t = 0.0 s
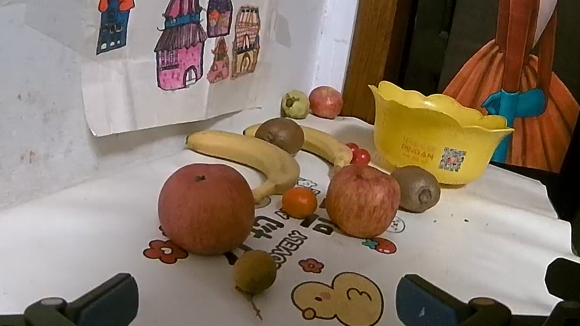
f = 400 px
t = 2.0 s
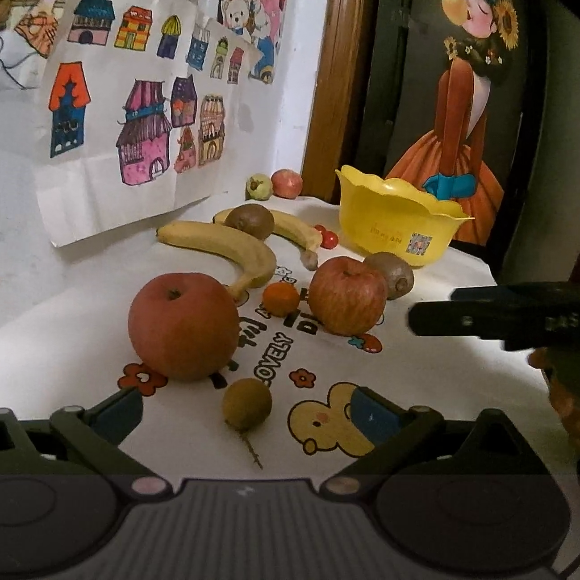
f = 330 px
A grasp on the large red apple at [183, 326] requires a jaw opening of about 7 cm.
